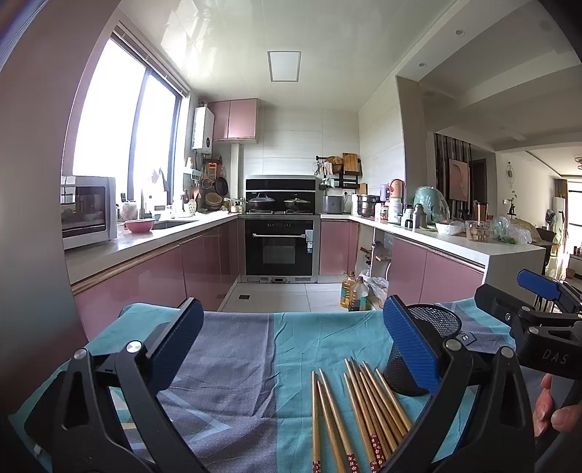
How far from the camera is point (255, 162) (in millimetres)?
2856

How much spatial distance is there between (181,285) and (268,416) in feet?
3.328

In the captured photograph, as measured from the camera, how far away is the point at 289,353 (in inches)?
12.06

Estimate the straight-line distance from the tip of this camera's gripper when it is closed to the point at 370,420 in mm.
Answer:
189

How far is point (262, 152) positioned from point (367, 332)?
284.6 centimetres

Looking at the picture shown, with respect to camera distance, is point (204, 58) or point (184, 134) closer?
point (204, 58)

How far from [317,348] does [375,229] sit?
1603 mm

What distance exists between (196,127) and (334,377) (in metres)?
2.667

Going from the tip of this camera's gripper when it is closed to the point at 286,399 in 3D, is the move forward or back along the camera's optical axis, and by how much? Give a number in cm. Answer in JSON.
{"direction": "forward", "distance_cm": 8.3}

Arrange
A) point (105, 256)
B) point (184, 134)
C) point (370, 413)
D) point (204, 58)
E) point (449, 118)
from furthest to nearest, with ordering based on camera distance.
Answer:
point (449, 118) → point (184, 134) → point (204, 58) → point (105, 256) → point (370, 413)

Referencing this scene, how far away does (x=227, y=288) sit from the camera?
200.0cm

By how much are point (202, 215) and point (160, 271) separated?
1.350 metres

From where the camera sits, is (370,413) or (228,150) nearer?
(370,413)

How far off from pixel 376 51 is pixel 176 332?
219.0 centimetres

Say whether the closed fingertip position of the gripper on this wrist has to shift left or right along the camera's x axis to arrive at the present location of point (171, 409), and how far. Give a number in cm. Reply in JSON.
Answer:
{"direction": "left", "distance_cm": 13.8}

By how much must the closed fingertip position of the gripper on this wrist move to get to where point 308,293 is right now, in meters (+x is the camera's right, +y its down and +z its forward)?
(0.161, 0.564, 2.132)

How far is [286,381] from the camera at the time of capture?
245mm

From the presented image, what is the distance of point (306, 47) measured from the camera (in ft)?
4.627

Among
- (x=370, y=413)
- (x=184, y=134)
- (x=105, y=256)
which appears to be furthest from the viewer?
(x=184, y=134)

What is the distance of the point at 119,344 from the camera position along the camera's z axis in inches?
9.94

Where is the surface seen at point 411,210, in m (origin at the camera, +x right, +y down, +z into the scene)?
(0.836, -0.175, 1.410)

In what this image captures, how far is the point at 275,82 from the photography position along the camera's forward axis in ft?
6.769

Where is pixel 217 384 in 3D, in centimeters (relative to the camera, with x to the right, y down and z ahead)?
(-9.5, 18.9, 22.7)

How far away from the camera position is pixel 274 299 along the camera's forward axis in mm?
2110

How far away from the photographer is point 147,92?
136.3cm

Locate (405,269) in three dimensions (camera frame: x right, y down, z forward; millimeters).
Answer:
(679, 204, 1227)

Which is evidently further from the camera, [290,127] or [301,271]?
[290,127]
